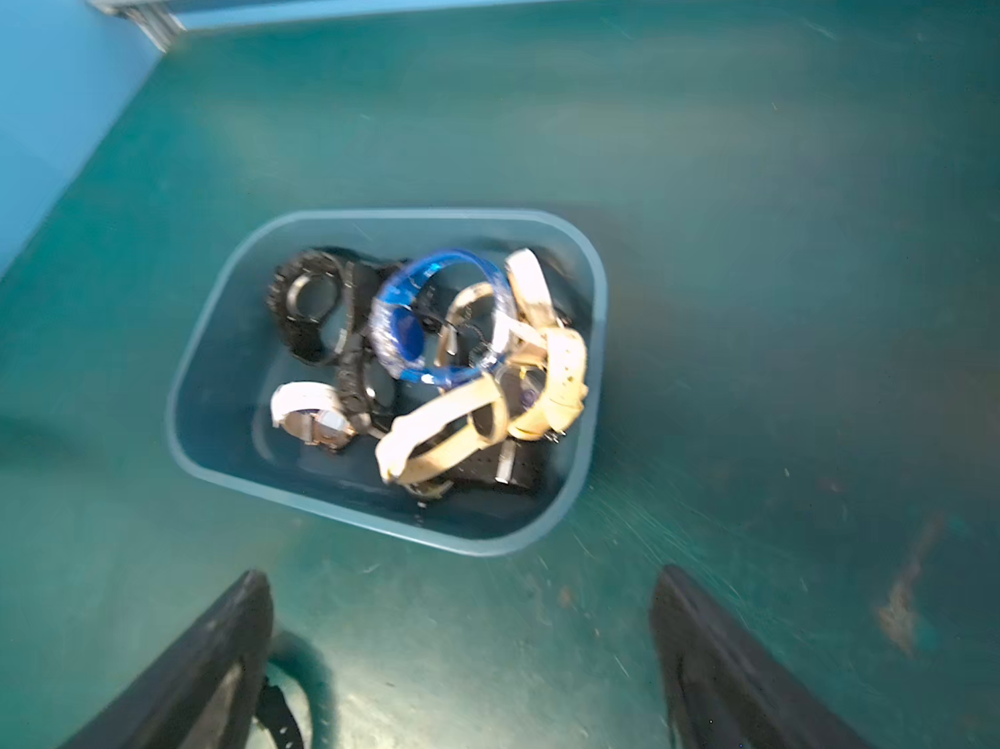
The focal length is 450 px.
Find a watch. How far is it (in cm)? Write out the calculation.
Location: (335, 266)
Opposite edges: (296, 357), (340, 249)
Apparent span = sqrt((340 - 296)^2 + (357 - 249)^2) = 117 px
Physical span ≈ 7.5 cm
Depth = focal length * physical span / apparent span = 450 * 7.5 / 117 = 28.8 cm
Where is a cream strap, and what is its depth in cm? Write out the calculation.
Location: (470, 397)
Opposite edges: (378, 467), (504, 400)
Apparent span = sqrt((504 - 378)^2 + (467 - 400)^2) = 143 px
Physical span ≈ 7.4 cm
Depth = focal length * physical span / apparent span = 450 * 7.4 / 143 = 23.3 cm
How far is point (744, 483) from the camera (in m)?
0.23
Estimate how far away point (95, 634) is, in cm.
29.8
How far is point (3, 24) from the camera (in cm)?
48.0
